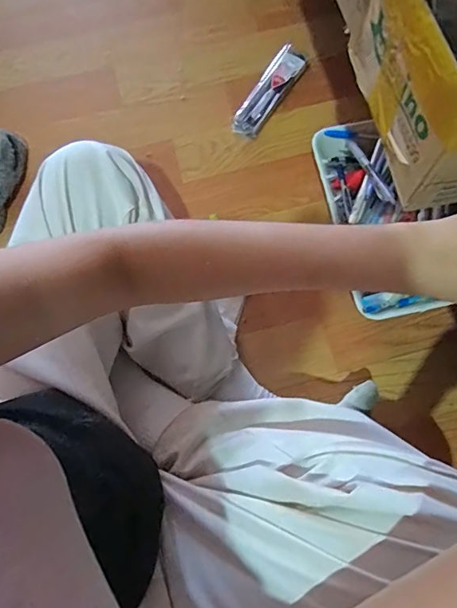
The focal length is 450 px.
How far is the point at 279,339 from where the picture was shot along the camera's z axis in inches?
24.64

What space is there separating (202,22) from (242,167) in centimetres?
28.8

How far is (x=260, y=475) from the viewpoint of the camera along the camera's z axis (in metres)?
0.441

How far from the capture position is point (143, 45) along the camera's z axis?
73.0cm

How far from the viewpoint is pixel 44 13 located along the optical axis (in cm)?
74.2

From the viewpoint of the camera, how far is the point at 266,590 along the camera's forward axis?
15.81 inches

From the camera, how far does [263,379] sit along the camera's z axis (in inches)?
24.18

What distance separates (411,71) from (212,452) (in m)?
0.388

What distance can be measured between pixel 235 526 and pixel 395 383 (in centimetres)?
29.5

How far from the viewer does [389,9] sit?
1.007 feet

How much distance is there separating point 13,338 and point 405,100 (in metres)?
0.308

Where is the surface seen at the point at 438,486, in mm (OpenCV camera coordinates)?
(180, 156, 394)

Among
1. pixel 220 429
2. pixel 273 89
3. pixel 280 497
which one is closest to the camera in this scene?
pixel 280 497

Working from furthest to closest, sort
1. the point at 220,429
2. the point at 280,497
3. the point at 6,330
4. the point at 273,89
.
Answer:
the point at 273,89 > the point at 220,429 > the point at 280,497 > the point at 6,330

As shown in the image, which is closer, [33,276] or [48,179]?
[33,276]

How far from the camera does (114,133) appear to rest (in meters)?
0.702

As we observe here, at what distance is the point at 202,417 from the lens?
506mm

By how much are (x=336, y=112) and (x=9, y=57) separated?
0.553 meters

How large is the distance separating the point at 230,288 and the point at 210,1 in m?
0.670

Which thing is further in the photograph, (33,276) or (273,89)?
(273,89)

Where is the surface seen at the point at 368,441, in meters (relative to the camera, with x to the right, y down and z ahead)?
(0.137, 0.133, 0.446)

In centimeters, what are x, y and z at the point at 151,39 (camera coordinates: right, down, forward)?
(-13.1, -44.9, 73.2)

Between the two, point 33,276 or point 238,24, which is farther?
point 238,24
